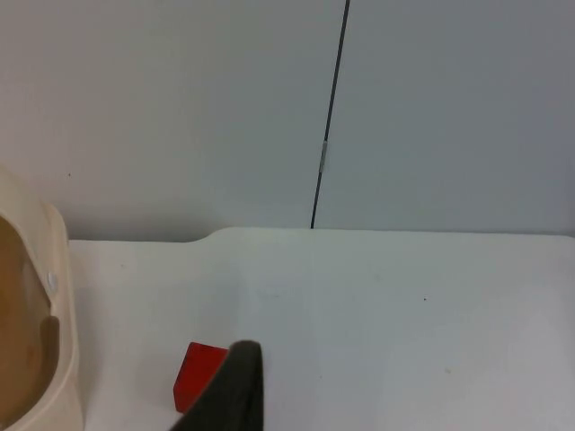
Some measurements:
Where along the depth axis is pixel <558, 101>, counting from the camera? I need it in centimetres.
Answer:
60.5 centimetres.
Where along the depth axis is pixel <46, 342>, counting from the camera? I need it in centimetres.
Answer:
42.3 centimetres.
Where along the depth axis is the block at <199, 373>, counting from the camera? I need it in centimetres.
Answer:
51.1 centimetres.
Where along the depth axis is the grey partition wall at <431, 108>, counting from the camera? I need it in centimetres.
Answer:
59.8 centimetres.
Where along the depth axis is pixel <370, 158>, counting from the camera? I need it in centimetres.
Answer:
64.6 centimetres.
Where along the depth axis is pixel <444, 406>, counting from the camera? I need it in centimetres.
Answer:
56.1 centimetres.
